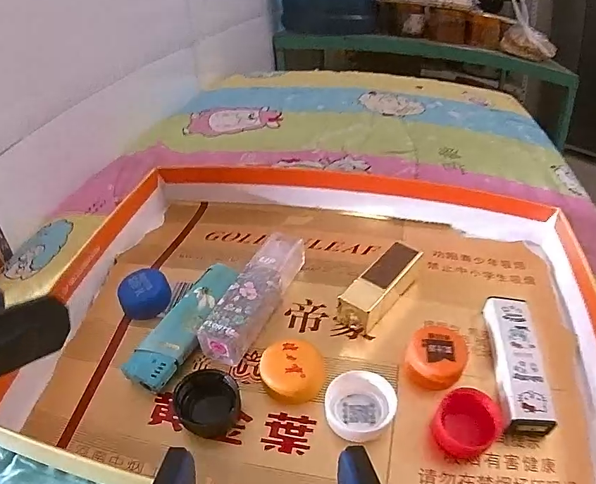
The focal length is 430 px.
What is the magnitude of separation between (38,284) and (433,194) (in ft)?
0.92

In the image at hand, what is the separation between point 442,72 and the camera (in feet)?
5.50

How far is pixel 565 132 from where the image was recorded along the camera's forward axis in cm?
102.0

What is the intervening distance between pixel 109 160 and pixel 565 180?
0.48 meters

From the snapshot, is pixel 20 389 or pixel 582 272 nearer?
pixel 20 389

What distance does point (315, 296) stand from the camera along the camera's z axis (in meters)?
0.23

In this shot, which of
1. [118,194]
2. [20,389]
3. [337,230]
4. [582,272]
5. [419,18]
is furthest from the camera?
[419,18]

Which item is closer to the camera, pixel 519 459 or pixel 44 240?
pixel 519 459

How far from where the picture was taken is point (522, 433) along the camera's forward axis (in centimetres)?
16.4

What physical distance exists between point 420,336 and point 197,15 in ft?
2.10

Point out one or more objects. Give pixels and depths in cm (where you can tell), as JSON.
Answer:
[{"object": "blue cap", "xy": [142, 293], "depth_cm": 22.2}, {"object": "white box", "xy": [521, 358], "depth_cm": 18.4}, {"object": "teal box", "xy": [179, 334], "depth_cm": 20.1}, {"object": "clear floral box", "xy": [250, 295]}, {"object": "black cap", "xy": [208, 402], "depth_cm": 17.8}, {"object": "gold box", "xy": [380, 288], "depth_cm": 21.2}]

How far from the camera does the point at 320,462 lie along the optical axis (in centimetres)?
15.8

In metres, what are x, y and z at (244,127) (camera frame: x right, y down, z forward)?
(-0.057, -0.132, 0.479)

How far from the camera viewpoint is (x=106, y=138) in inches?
17.24

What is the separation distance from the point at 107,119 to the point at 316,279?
0.33 meters

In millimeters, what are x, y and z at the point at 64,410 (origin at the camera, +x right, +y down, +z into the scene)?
(-116, 78, 179)

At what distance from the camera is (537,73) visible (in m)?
0.95

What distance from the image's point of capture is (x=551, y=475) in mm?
146
